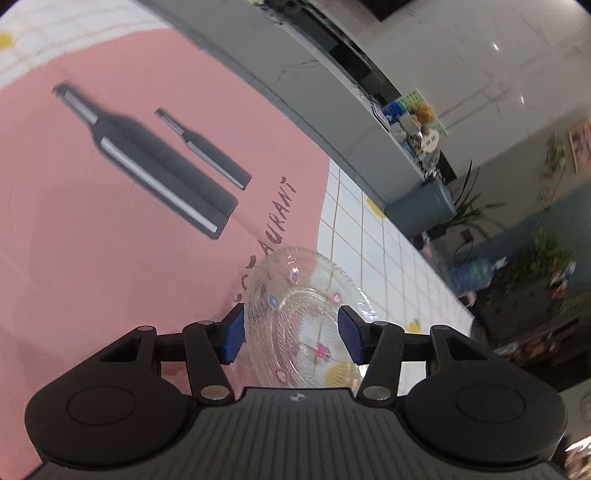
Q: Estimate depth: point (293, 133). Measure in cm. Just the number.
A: 34.7
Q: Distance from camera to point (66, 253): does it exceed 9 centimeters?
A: Yes.
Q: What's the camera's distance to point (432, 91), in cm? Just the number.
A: 131.1
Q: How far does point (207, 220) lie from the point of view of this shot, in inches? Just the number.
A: 7.6
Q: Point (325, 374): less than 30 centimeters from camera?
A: Yes.
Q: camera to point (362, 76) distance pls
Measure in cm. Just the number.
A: 137.3
